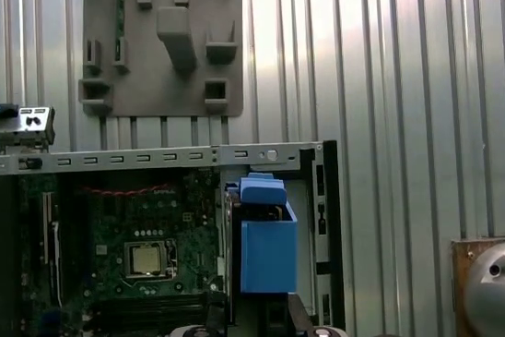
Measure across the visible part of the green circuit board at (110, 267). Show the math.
True size ≈ 24.1 cm
Edge pixels: (22, 271), (217, 263)
Size in pixels = √((217 - 22)² + (271 - 263)²) = 195 px
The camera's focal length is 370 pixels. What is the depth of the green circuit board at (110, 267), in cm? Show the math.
Distance = focal length · true size / size in pixels = 370 · 24.1 / 195 = 45.7 cm
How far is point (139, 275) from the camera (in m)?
0.450
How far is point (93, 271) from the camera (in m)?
0.450
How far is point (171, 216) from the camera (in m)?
0.456
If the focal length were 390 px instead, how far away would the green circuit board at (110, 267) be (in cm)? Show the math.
Distance = focal length · true size / size in pixels = 390 · 24.1 / 195 = 48.2 cm
